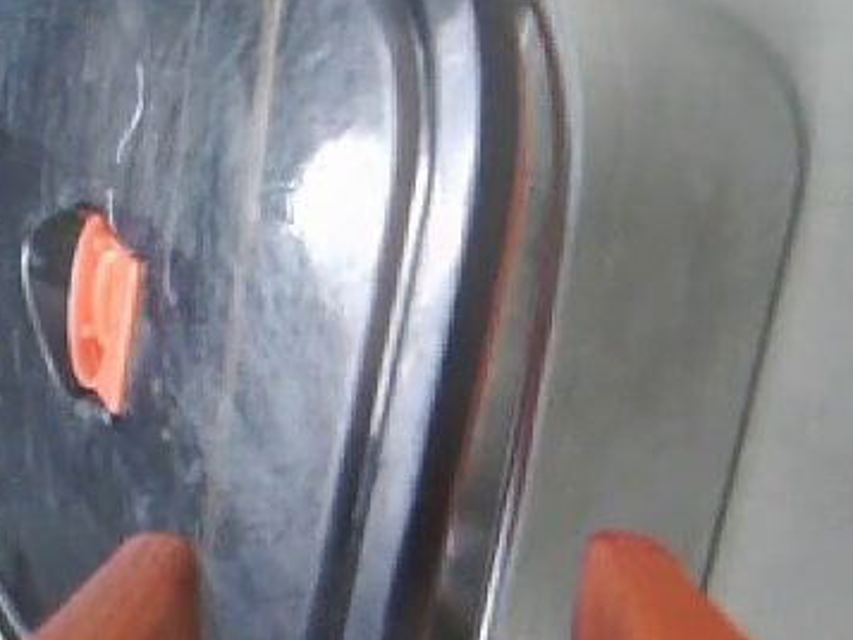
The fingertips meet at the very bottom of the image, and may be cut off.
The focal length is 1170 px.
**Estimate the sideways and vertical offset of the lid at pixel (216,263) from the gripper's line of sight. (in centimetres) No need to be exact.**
left 2cm, up 2cm

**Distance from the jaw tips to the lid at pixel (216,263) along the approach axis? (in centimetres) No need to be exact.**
5cm

